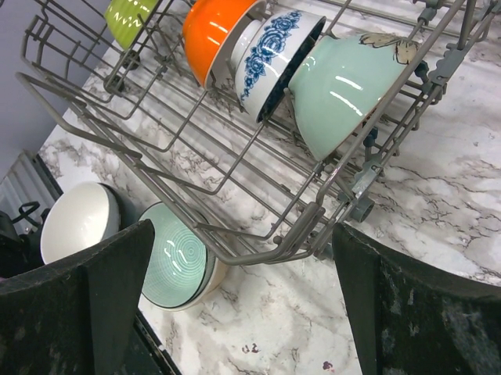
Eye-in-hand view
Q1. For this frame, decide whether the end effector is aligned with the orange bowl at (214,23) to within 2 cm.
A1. no

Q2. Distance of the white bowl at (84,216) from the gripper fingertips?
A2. approx 36.1 cm

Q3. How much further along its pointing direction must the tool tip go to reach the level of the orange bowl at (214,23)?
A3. 24.2 cm more.

